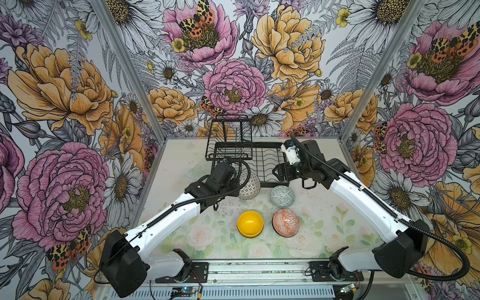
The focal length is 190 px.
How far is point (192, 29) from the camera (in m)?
0.807
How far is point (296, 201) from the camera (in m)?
0.940
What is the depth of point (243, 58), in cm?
90.0
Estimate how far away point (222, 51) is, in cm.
87.4
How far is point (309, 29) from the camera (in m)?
0.812
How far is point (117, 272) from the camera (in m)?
0.417
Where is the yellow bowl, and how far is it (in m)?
(250, 223), 0.842 m
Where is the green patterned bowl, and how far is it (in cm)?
(282, 196), 95.8 cm
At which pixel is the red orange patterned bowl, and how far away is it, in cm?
(285, 222), 86.4 cm
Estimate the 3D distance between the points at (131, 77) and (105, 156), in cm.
41.2
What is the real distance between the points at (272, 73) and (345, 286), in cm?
97.7
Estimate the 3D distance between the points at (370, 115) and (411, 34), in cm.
37.1
